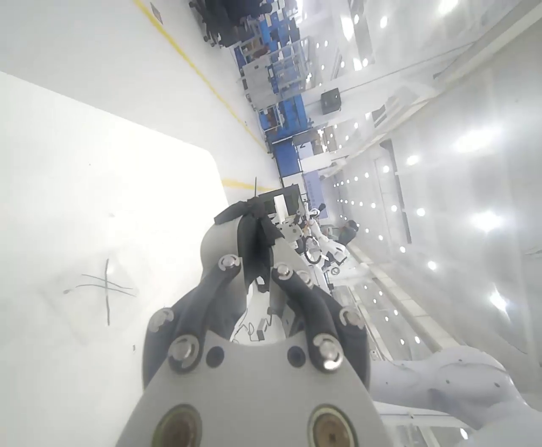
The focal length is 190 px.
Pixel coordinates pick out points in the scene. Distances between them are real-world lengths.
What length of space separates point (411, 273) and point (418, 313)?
107.2cm

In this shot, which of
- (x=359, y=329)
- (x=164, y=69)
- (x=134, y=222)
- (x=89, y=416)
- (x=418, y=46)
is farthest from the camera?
(x=418, y=46)

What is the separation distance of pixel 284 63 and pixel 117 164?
5.891m

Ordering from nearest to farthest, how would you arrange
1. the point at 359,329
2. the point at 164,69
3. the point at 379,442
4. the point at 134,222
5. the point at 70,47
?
1. the point at 379,442
2. the point at 359,329
3. the point at 134,222
4. the point at 70,47
5. the point at 164,69

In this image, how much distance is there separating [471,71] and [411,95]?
0.909 m

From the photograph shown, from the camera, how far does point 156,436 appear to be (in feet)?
0.148

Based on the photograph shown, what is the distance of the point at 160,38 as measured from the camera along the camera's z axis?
184.2cm

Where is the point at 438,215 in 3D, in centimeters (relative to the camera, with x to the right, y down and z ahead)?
(422.1, -16.1, 449.2)

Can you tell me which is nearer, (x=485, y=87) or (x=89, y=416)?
(x=89, y=416)

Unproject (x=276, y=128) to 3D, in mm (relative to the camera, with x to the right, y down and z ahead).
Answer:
(492, -2869, 5792)

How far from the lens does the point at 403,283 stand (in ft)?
18.817

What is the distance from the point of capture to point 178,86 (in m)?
1.950

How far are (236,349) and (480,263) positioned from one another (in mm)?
5778

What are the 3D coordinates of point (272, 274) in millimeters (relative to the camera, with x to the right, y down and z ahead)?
(6, 25, 90)

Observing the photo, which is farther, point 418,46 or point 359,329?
point 418,46

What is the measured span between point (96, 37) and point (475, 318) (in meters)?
6.954

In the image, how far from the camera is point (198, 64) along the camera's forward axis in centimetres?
254.5

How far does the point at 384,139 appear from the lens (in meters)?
5.838

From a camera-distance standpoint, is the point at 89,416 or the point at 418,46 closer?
the point at 89,416

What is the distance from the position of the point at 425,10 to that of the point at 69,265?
6295 millimetres

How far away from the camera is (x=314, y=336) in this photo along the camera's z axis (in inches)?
2.47

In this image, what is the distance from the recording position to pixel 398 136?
17.512 ft

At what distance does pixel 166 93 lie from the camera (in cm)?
172.1
